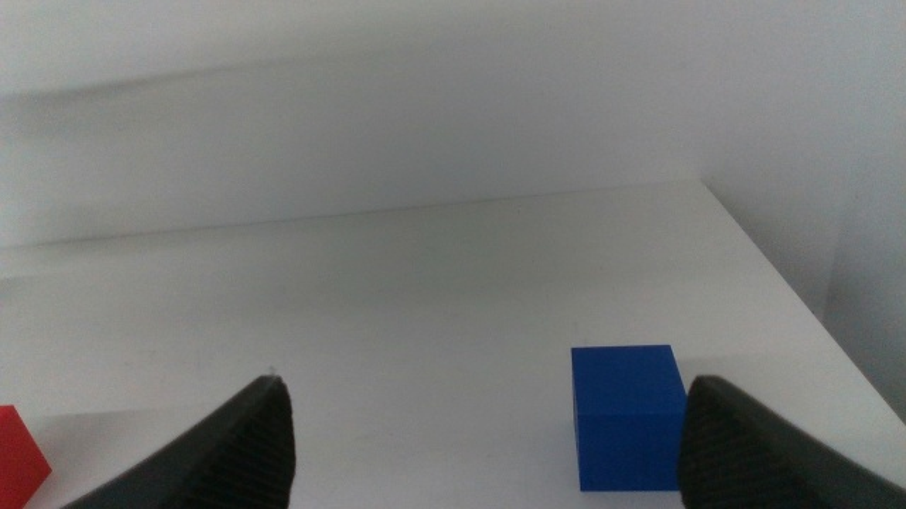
1. I need the approach-axis distance from the fingertips to the red cube at (17, 451).
18.4 cm
2. how far r the fingers from the blue cube at (629, 416)
18.9 cm
3. What's the left-right separation from the fingertips to the red cube at (17, 451)?
24.1 cm left
